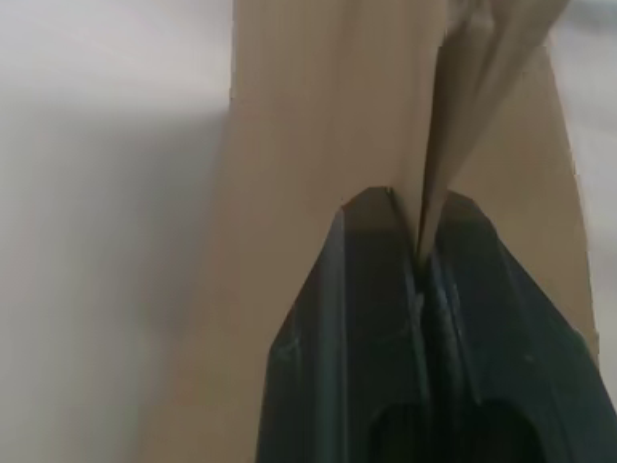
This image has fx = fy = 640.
distance from camera to the spot at pixel (x=584, y=346), in centimeters?
=> 6.6 cm
Depth to the spot at pixel (x=465, y=337), please. Give it in centimeters.
=> 6.4 cm
How far is the spot at pixel (x=483, y=300) to the spot at pixel (x=465, y=337), in centimeters?
=> 0.5 cm
